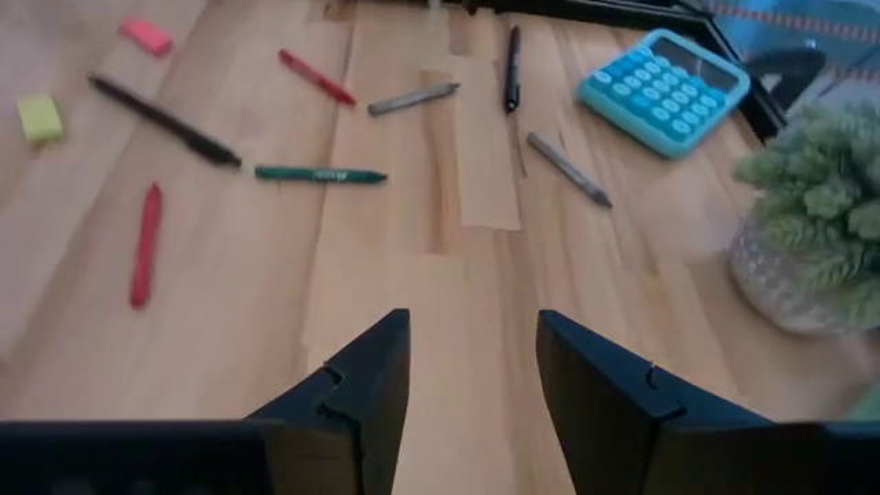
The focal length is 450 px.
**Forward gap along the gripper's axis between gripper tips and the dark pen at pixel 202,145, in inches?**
8.4

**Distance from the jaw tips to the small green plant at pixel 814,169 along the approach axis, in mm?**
144

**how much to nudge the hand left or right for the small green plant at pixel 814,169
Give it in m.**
right 0.192

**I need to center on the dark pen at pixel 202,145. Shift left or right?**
left

